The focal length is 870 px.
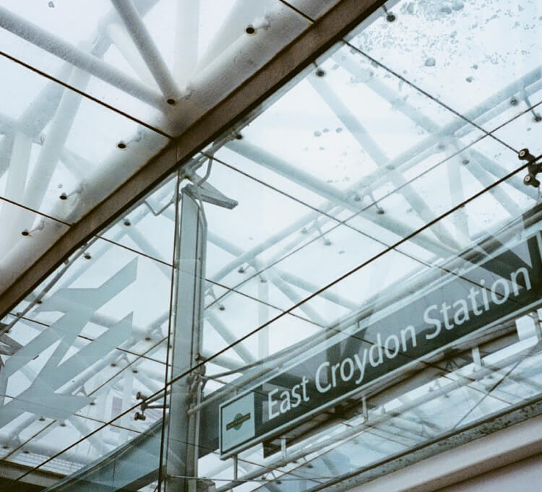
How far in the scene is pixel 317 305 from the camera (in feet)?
20.6

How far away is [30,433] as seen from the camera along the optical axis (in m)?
9.41

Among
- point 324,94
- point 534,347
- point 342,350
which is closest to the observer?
point 534,347

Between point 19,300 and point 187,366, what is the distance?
4.09 m

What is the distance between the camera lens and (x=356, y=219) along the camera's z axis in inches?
248

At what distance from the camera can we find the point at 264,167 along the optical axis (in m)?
7.43

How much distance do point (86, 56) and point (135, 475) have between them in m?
3.69

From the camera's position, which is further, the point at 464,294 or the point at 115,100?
the point at 115,100

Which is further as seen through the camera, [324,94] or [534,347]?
[324,94]

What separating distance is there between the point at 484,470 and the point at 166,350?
342cm

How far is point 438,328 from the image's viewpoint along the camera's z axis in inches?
209

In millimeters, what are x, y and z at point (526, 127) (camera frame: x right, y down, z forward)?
(1505, -698, 5157)

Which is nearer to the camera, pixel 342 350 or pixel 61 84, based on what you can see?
pixel 342 350

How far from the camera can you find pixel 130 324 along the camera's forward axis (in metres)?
8.39

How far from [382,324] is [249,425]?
1.36 meters

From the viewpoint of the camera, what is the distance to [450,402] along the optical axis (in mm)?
5056

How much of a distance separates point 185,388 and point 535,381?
3.23 metres

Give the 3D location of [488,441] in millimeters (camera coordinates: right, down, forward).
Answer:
(1189, 1072, 4773)

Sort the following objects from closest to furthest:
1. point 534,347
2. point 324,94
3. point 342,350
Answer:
point 534,347 < point 342,350 < point 324,94

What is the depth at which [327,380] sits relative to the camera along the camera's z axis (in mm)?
5958

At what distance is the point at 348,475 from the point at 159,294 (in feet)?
10.3

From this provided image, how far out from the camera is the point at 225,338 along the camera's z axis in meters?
6.93

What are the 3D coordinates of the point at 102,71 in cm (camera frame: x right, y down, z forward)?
(-152, -158, 788)
